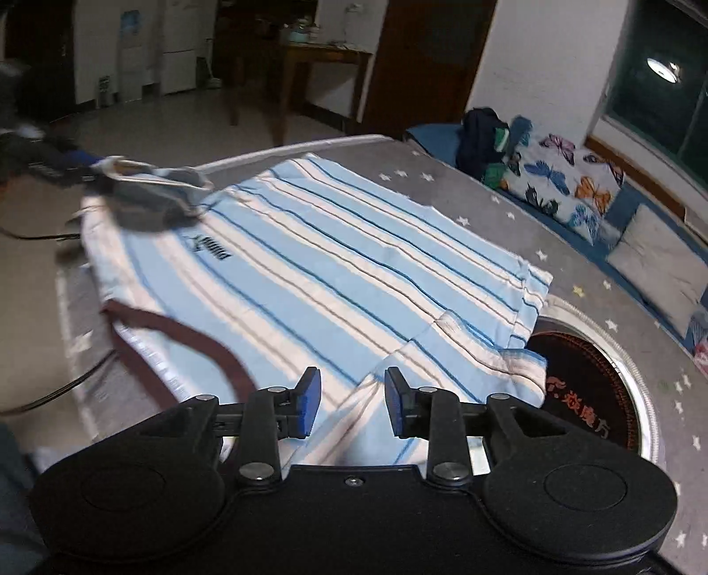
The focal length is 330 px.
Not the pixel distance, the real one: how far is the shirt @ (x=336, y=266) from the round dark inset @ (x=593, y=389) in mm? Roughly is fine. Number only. 331
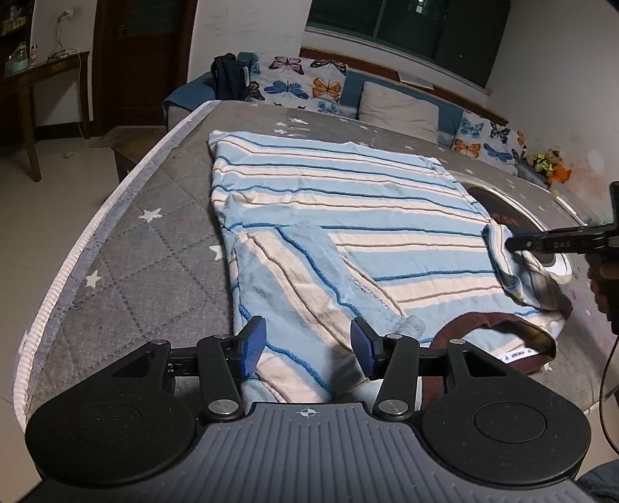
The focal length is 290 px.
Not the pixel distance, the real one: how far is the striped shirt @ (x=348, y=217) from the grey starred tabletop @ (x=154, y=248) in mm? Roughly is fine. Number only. 185
